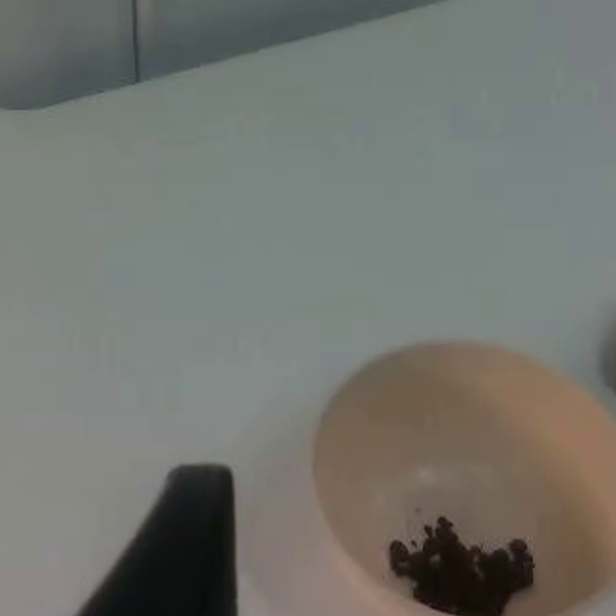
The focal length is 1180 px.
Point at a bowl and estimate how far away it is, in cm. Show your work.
Position in the image: (472, 433)
Edge pixels: (341, 553), (611, 419)
Size in pixels = √((611 − 341)² + (553 − 419)²) = 301 px
True size ≈ 14.0 cm
Depth = focal length × true size ÷ size in pixels = 1180 × 14.0 ÷ 301 = 54.9 cm
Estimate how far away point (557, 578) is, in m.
0.542
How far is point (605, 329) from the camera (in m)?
0.669
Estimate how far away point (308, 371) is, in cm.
63.6
